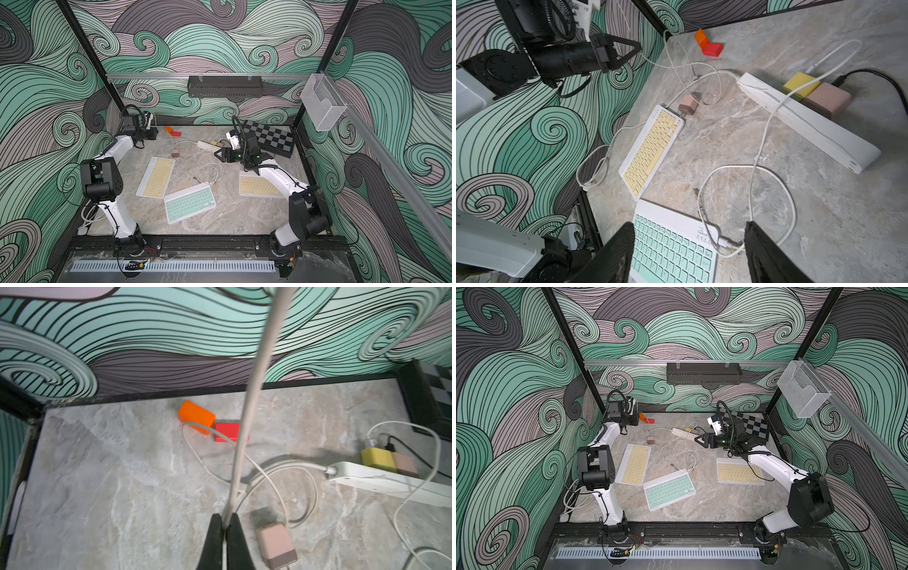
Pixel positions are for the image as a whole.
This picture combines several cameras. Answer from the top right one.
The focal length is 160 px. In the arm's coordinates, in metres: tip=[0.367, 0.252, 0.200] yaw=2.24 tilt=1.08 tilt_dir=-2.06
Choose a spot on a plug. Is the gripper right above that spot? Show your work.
Plug: pixel (723, 242)
Going straight down, the gripper lands at: (767, 229)
Offset right in the image ≈ -0.073 m
Offset up in the image ≈ -0.019 m
Image right, in the arm's axes = (cos(yaw), sin(yaw)) = (cos(2.24), sin(2.24)) = (-0.620, 0.784)
Image up, in the arm's axes = (-sin(yaw), cos(yaw)) = (-0.784, -0.620)
Move = offset right · image right + offset up · image up = -0.073 · (-0.620, 0.784) + (-0.019) · (-0.784, -0.620) = (0.060, -0.045) m
Goal = tip + move = (0.367, 0.252) + (0.060, -0.045) = (0.427, 0.207) m
Length of the move = √(0.060² + (-0.045)²) = 0.075 m
Lined up (within 0.02 m)? 0.075 ≥ 0.02, so no
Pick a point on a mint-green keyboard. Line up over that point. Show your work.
Mint-green keyboard: pixel (671, 247)
Going straight down, the gripper lands at: (767, 229)
Offset right in the image ≈ -0.190 m
Offset up in the image ≈ -0.032 m
Image right, in the arm's axes = (cos(yaw), sin(yaw)) = (cos(2.24), sin(2.24)) = (-0.620, 0.784)
Image up, in the arm's axes = (-sin(yaw), cos(yaw)) = (-0.784, -0.620)
Move = offset right · image right + offset up · image up = -0.190 · (-0.620, 0.784) + (-0.032) · (-0.784, -0.620) = (0.143, -0.129) m
Goal = tip + move = (0.367, 0.252) + (0.143, -0.129) = (0.510, 0.123) m
Length of the move = √(0.143² + (-0.129)²) = 0.193 m
Lined up to begin with (within 0.02 m)? 0.193 ≥ 0.02, so no
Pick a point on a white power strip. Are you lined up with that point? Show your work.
White power strip: pixel (808, 120)
Going straight down, the gripper lands at: (767, 229)
Offset right in the image ≈ 0.087 m
Offset up in the image ≈ 0.123 m
Image right, in the arm's axes = (cos(yaw), sin(yaw)) = (cos(2.24), sin(2.24)) = (-0.620, 0.784)
Image up, in the arm's axes = (-sin(yaw), cos(yaw)) = (-0.784, -0.620)
Move = offset right · image right + offset up · image up = 0.087 · (-0.620, 0.784) + 0.123 · (-0.784, -0.620) = (-0.150, -0.008) m
Goal = tip + move = (0.367, 0.252) + (-0.150, -0.008) = (0.217, 0.244) m
Length of the move = √((-0.150)² + (-0.008)²) = 0.150 m
Lined up (within 0.02 m)? 0.150 ≥ 0.02, so no
